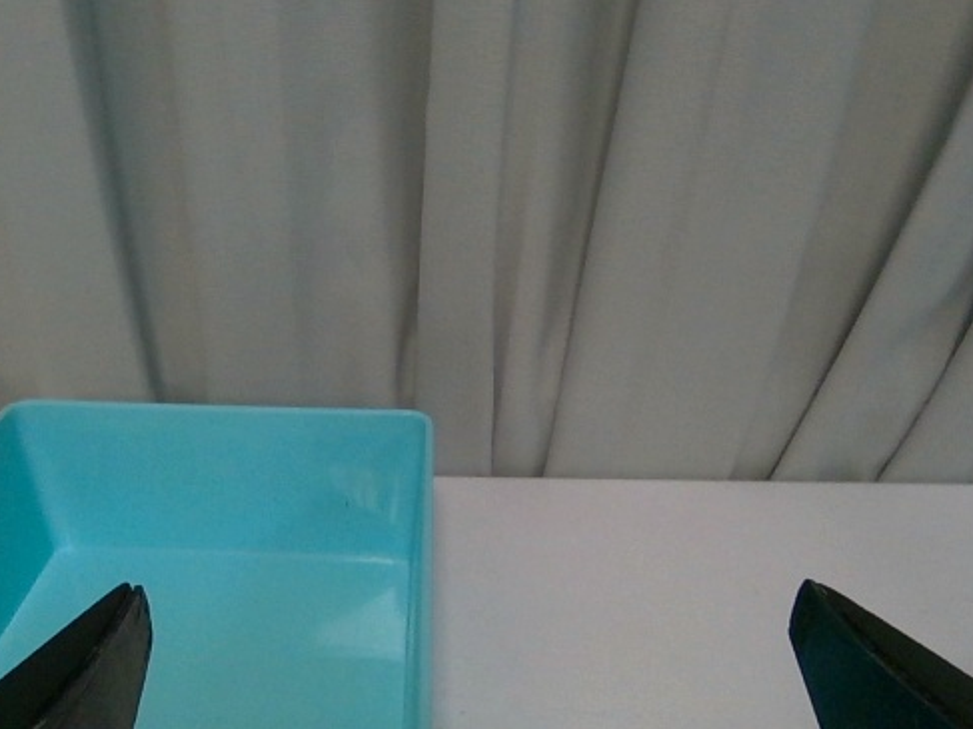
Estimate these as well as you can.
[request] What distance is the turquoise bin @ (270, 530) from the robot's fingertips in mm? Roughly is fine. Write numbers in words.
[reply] three hundred eighty-seven millimetres
